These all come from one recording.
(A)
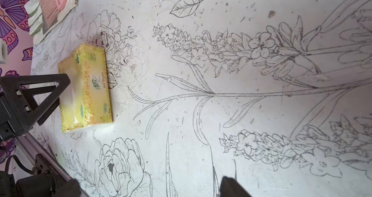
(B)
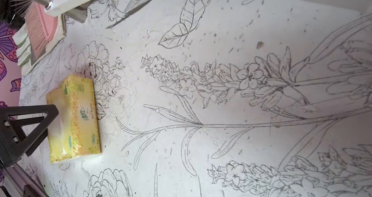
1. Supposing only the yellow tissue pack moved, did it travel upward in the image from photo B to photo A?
yes
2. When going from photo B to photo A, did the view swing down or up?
down
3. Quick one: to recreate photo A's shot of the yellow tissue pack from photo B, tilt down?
yes
